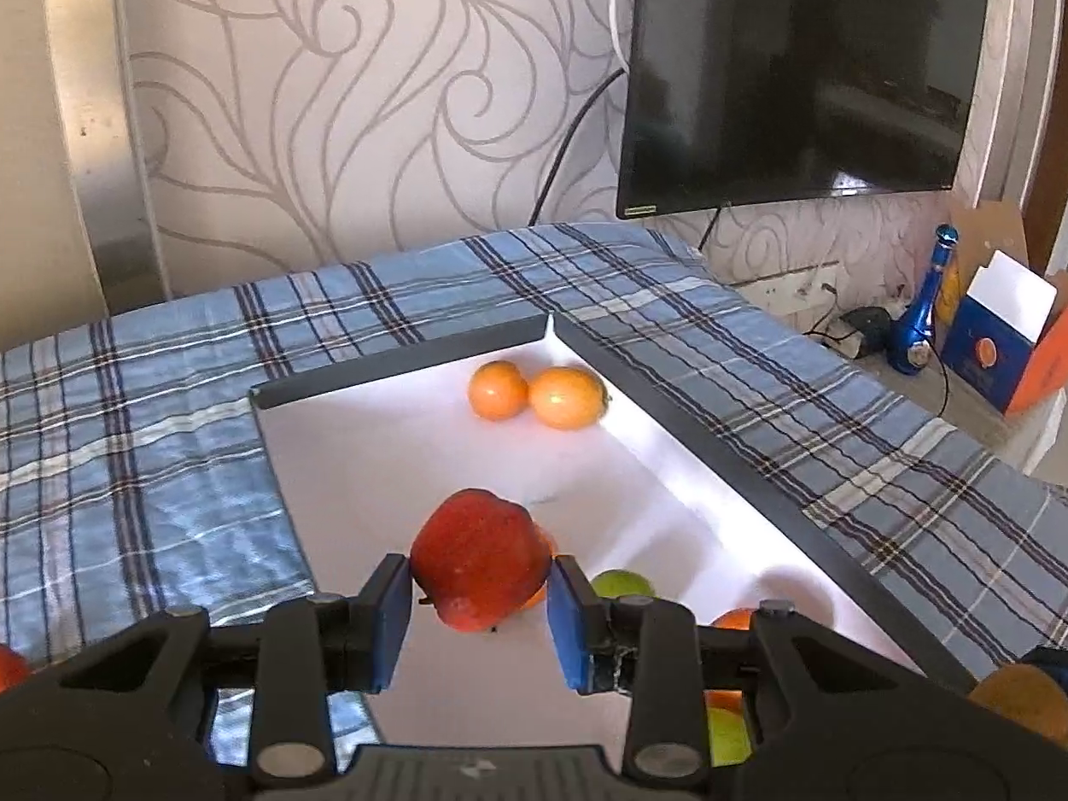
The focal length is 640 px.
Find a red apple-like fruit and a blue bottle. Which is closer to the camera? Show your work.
Red apple-like fruit: at (477, 560), depth ~ 14.0 cm
Blue bottle: at (925, 312), depth ~ 100.7 cm
Comparison: 14.0 < 100.7
Answer: red apple-like fruit
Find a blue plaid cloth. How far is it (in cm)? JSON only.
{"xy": [56, 441], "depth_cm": 31.9}
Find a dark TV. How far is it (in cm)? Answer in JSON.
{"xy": [799, 39], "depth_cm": 59.6}
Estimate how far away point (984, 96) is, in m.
1.044
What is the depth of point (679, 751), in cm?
6.2
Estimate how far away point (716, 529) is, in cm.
27.0
